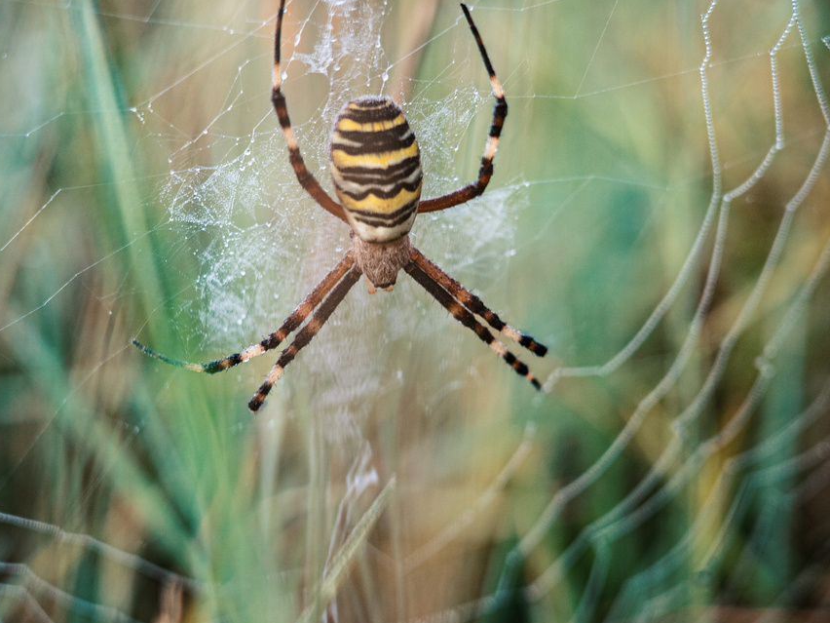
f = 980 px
How far apart, point to point, are the spot at pixel column 789, row 242 and the spider at column 376, row 222? (in centimetres) Leave out the unit.
4.6
The spider at column 376, row 222: more than 20 cm from the lens or not? Answer yes or no.
no
From where this photo was taken, how far away is the spot at pixel column 37, row 540? (in centimetres) Leave out the unit.
8.9
Of the two, the spot at pixel column 165, row 85 and the spot at pixel column 789, row 242, which one is farther back?
spot at pixel column 789, row 242
What's the camera depth reading for the spot at pixel column 682, row 222? (in centimetres) Leave out the unit.
9.8
I need the actual distance from the spot at pixel column 37, row 540 to the spot at pixel column 165, row 85, not the on-screen one. (in centimetres) Leave out the unit.
4.2
